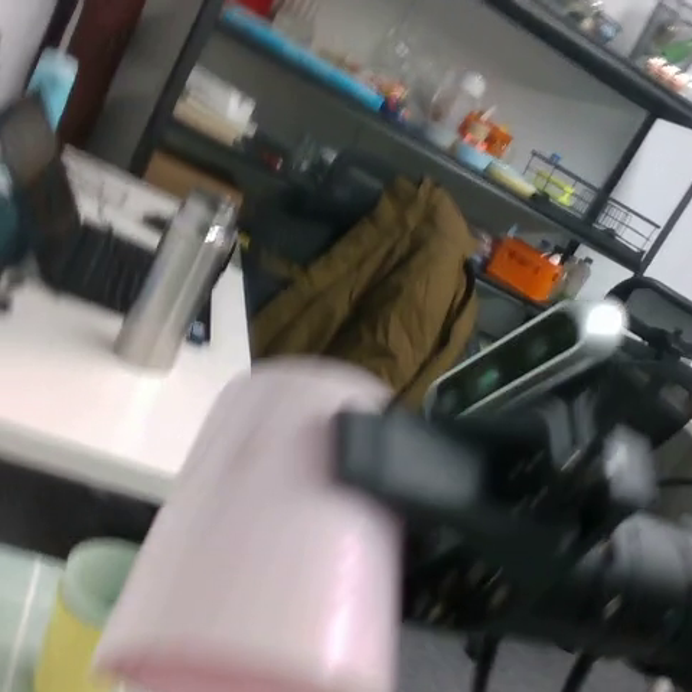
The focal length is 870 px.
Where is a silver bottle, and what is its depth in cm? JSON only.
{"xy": [173, 281], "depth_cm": 113.0}
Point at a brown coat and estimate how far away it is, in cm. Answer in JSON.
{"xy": [389, 289], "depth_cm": 182.0}
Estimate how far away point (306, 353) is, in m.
1.791
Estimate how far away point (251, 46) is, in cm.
225.7
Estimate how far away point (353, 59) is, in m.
2.657
